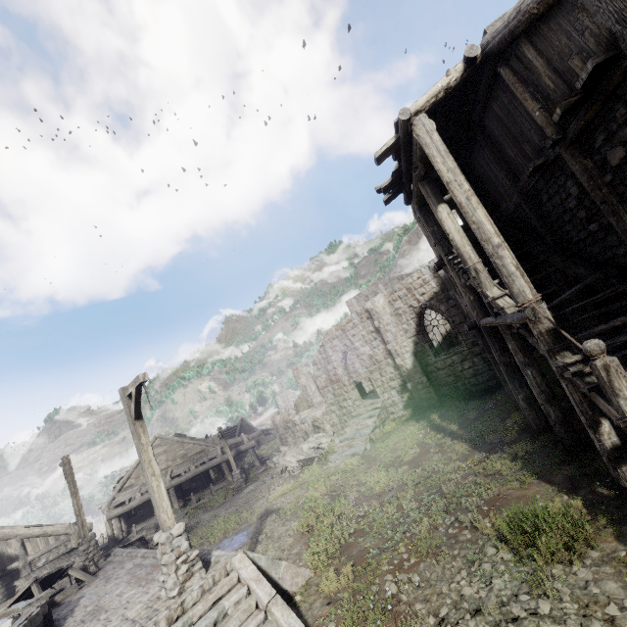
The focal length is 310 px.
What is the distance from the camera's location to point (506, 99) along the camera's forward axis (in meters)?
7.54

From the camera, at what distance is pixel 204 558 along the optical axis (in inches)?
313

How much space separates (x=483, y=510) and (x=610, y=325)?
16.3 feet

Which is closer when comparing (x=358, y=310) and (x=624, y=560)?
(x=624, y=560)

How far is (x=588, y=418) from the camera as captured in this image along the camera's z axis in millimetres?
6043

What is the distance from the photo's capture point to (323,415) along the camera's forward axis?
24.2 metres

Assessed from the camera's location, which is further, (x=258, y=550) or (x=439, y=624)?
(x=258, y=550)

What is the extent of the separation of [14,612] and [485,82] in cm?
1939

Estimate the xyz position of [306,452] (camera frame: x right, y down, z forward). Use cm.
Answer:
(-55, 1042, 2356)

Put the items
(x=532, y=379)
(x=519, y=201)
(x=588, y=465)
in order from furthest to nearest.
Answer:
(x=519, y=201)
(x=532, y=379)
(x=588, y=465)

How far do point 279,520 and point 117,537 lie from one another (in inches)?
767

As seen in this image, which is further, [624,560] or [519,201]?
[519,201]

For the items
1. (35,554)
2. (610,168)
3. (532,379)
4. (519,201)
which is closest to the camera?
(610,168)

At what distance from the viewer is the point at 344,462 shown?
17016 millimetres

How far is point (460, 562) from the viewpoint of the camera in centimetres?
616

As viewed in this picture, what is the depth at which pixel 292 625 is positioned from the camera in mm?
6109

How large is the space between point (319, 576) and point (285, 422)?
20254 millimetres

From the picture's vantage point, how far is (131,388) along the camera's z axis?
764 cm

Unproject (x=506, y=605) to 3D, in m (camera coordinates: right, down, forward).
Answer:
(2.99, 4.54, 4.87)

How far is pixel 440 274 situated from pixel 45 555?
2796 cm

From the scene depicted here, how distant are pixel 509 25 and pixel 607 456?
8.47 meters

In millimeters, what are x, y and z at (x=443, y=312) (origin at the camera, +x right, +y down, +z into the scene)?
(7330, -83, 17703)

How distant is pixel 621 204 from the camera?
5.87 metres
